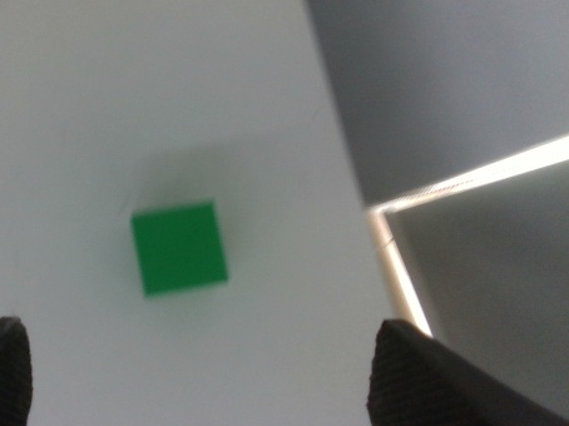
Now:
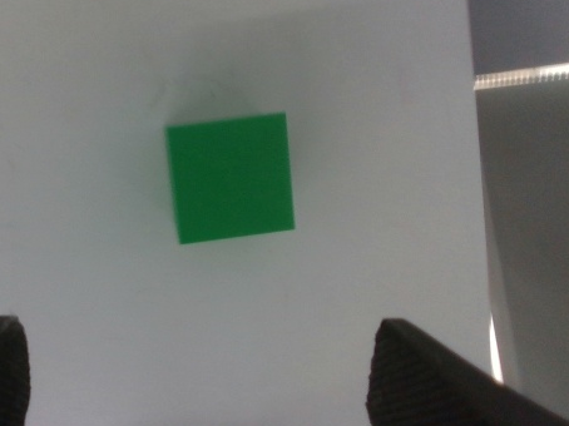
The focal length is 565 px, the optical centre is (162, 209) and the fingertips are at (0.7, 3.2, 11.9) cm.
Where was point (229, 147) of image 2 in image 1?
[176, 226]
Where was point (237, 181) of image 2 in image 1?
[184, 248]
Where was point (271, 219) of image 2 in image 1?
[211, 273]
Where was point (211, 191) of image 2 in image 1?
[165, 256]
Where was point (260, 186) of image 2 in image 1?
[200, 250]
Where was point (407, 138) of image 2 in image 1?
[312, 223]
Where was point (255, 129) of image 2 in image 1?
[195, 215]
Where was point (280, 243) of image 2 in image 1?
[222, 297]
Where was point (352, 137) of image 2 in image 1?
[271, 224]
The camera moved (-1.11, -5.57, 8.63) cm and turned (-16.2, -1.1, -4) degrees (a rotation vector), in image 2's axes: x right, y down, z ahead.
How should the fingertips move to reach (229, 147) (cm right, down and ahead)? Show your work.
Same point in image 1: (176, 226)
Lens distortion: small
With the camera's turn undone = (176, 226) rotated by (16.2, 1.1, 4) degrees = (192, 65)
Disparity in y = 65 - 147 = -82 px
Pixels from centre = 65 - 209 = -144 px
Depth = (focal length × move down - pixels from centre × move ahead) / disparity = (565 × (-5.57) - (-144) × 8.63) / (-82) = (-3147.05 - (-1242.72)) / (-82) = -1904.33 / (-82) = 23.2 cm
Right of the camera = (x - centre x) × depth / focal length = (229 - 162) × 23.2 / 565 = 2.8 cm
Down from the camera = (y - centre y) × depth / focal length = (147 - 209) × 23.2 / 565 = -2.5 cm
Offset = (right, down, depth) - fingertips = (2.8, -2.5, 23.2) - (0.7, 3.2, 11.9) = (2.1, -5.7, 11.3) cm
Between the fingers? no
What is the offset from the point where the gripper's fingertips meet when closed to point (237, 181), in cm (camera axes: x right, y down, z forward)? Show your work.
Same point in image 1: (184, 248)
Lens distortion: small
With the camera's turn undone = (184, 248) rotated by (16.2, 1.1, 4) degrees = (198, 88)
Disparity in y = 88 - 181 = -93 px
Pixels from centre = 88 - 209 = -121 px
Depth = (focal length × move down - pixels from centre × move ahead) / disparity = (565 × (-5.57) - (-121) × 8.63) / (-93) = (-3147.05 - (-1044.23)) / (-93) = -2102.82 / (-93) = 22.6 cm
Right of the camera = (x - centre x) × depth / focal length = (237 - 162) × 22.6 / 565 = 3.0 cm
Down from the camera = (y - centre y) × depth / focal length = (181 - 209) × 22.6 / 565 = -1.1 cm
Offset = (right, down, depth) - fingertips = (3.0, -1.1, 22.6) - (0.7, 3.2, 11.9) = (2.3, -4.3, 10.7) cm
Between the fingers? no
